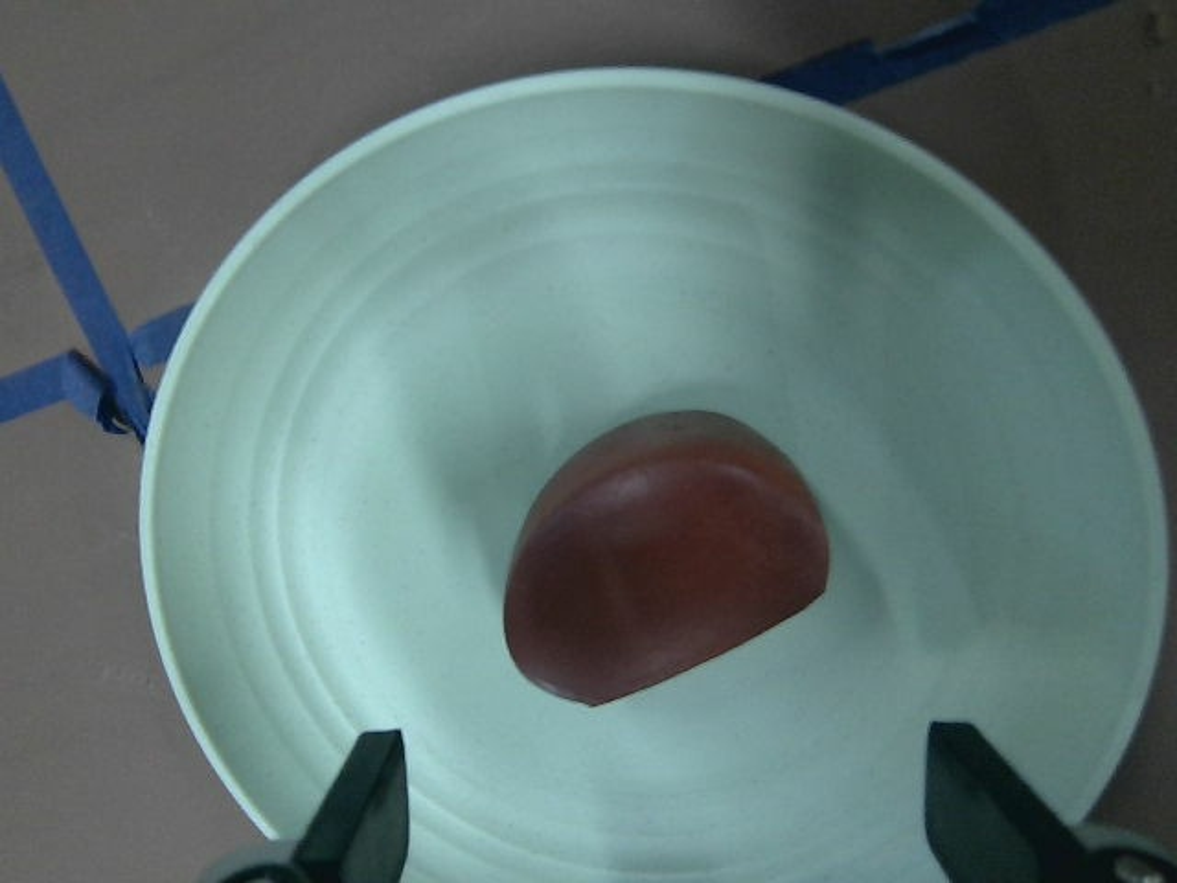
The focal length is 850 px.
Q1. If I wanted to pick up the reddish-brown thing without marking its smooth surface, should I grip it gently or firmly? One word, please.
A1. Gently

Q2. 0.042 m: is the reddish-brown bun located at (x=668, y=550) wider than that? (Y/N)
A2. Y

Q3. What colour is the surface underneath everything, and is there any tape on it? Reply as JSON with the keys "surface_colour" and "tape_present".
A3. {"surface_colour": "greyish brown", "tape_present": true}

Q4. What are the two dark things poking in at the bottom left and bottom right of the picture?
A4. The gripper's fingers

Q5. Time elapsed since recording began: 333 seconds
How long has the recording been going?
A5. 333 seconds

